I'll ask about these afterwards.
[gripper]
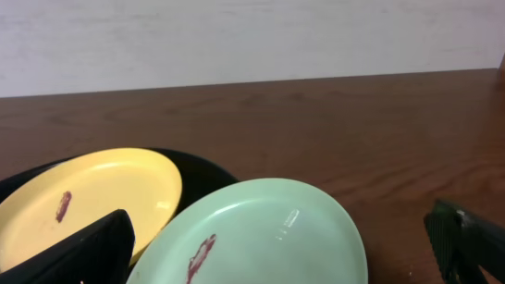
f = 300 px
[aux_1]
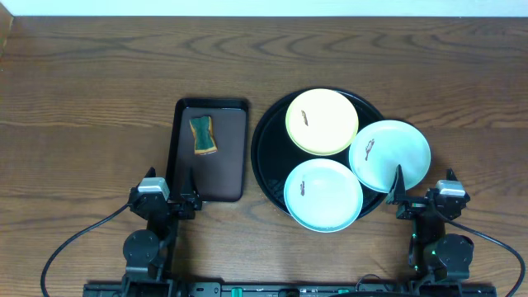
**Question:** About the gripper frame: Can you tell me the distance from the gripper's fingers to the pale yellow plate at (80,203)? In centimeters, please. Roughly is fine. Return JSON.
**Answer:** {"estimate_cm": 31}

